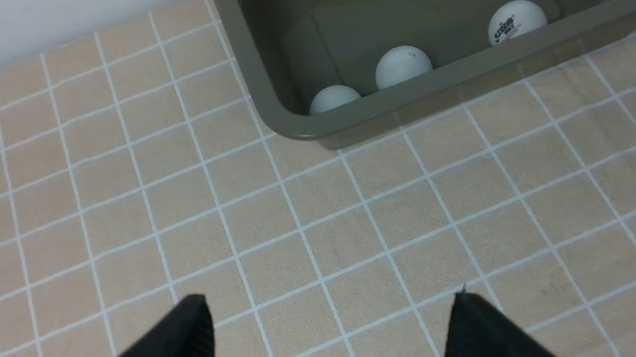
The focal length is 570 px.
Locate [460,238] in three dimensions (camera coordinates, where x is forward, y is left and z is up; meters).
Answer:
(0.374, -0.093, -0.040)

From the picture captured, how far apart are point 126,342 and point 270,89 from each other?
0.624 feet

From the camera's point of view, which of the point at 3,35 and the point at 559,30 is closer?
the point at 559,30

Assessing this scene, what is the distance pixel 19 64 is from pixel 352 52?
0.276 metres

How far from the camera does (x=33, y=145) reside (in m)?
0.445

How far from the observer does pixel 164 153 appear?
42.8 cm

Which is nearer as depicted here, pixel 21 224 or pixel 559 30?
pixel 559 30

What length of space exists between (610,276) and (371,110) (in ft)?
0.598

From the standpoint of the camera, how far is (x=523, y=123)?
0.402 meters

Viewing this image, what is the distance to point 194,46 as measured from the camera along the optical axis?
467 mm

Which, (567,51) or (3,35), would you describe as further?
(3,35)

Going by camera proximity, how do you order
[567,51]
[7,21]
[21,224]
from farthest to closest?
[7,21] → [21,224] → [567,51]

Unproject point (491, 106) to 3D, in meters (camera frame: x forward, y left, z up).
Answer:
(0.411, -0.124, 0.051)

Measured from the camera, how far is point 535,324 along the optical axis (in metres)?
0.346

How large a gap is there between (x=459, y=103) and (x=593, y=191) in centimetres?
10.7

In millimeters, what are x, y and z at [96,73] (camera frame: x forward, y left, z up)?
(467, 178, 85)

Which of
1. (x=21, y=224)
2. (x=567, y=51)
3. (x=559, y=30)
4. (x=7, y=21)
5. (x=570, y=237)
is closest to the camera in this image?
(x=559, y=30)

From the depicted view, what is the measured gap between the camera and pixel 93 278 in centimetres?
39.3

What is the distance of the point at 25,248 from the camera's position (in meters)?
0.408

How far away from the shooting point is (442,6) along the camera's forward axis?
452 mm

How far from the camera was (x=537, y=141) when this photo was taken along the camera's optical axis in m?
0.396

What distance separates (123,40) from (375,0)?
20.9 cm

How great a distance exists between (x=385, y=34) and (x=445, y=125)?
91mm
